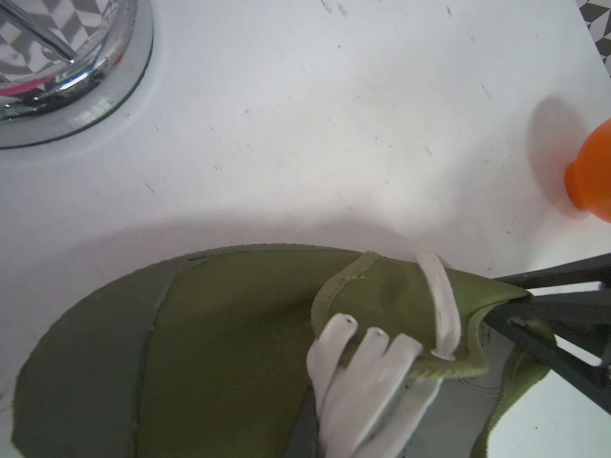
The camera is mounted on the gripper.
Prompt: How far ahead along the tool axis is the chrome rack at (28, 79) from the TCP?
Response: approximately 3.1 in

Prompt: Give the two-axis move, ignoring depth, that centers the gripper on the chrome rack at (28, 79).
Response: 5.2 in left / 3.8 in up

